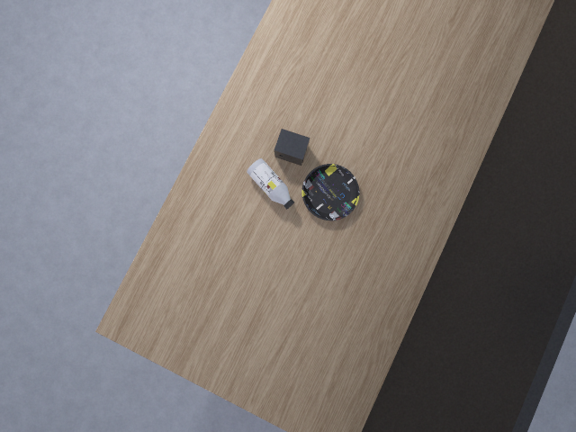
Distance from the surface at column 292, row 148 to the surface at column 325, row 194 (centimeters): 16.1
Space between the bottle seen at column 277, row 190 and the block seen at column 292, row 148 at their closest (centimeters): 3.5
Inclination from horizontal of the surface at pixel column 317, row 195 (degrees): 0
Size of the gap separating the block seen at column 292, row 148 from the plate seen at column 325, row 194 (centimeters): 3.3
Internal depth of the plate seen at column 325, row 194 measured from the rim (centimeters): 1.5
